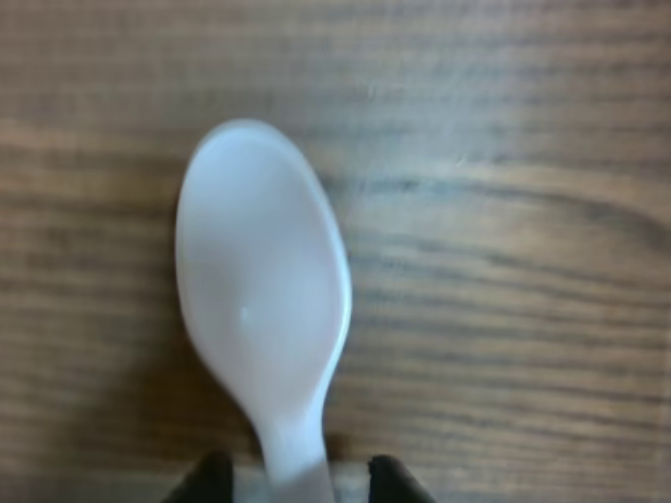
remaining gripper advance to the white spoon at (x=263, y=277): 2.2 centimetres
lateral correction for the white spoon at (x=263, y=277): left by 0.7 centimetres
